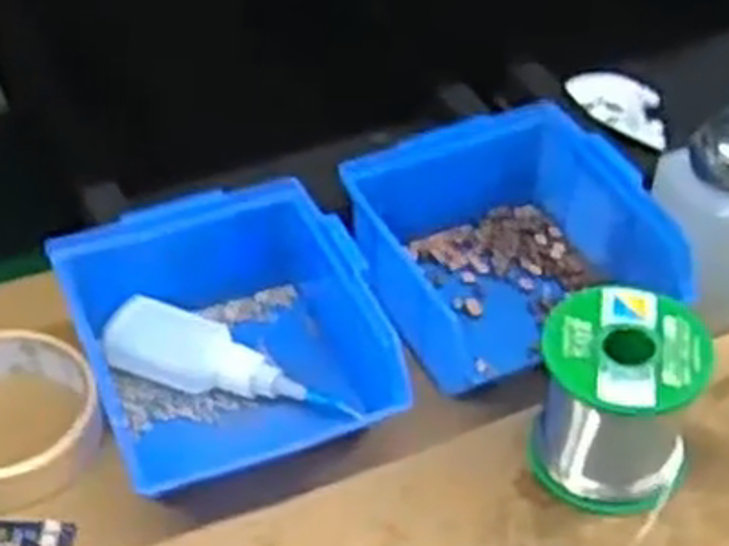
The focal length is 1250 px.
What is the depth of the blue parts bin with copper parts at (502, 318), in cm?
60.7
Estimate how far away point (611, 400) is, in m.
0.501
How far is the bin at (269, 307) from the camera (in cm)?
56.1
